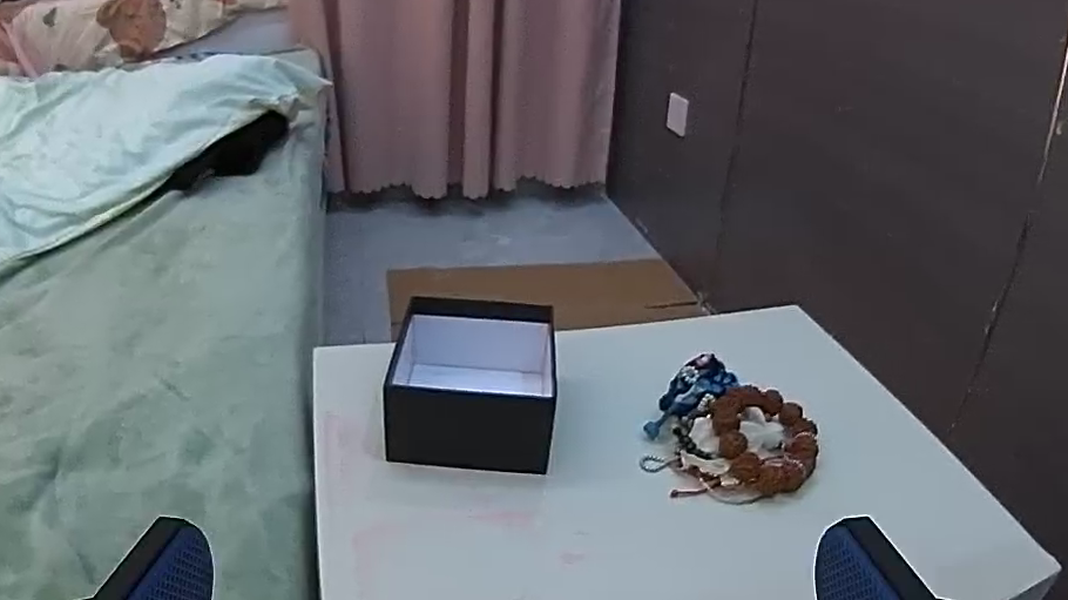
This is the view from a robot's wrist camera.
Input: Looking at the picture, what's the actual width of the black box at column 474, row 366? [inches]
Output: 4.0 inches
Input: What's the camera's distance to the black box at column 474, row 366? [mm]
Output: 461 millimeters
